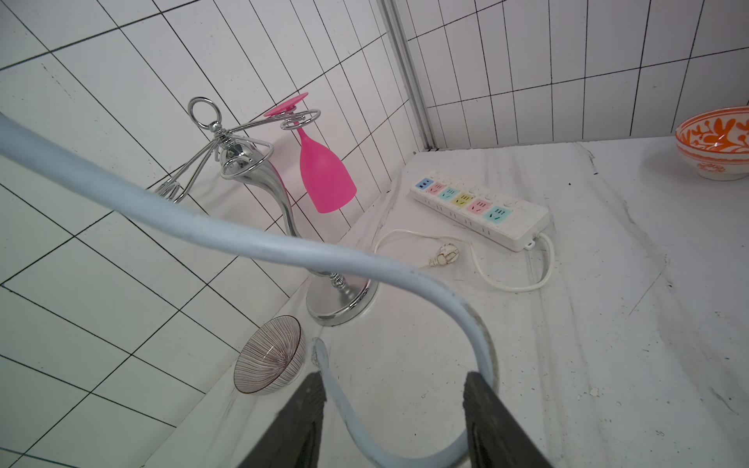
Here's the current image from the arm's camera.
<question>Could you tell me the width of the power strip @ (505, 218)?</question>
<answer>roughly 8.3 cm</answer>
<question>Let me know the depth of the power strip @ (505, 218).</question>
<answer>roughly 41.7 cm</answer>
